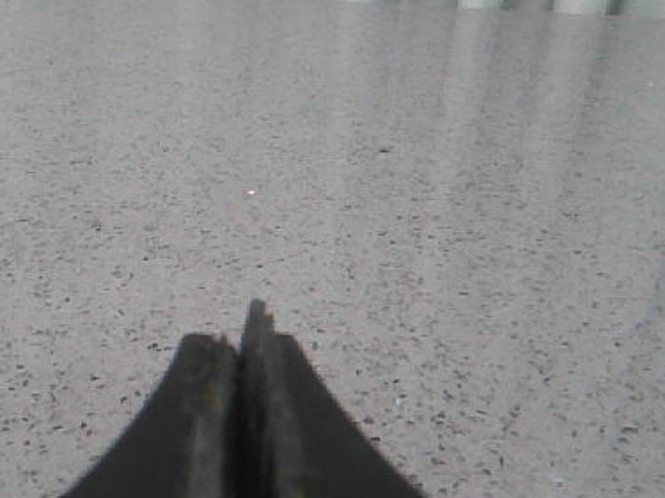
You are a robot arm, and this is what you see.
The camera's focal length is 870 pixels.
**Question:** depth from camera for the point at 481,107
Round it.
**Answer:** The point at 481,107 sits about 0.50 m away.

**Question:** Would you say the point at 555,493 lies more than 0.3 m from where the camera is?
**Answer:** No

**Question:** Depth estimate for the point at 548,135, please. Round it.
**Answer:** Somewhere near 0.47 m.

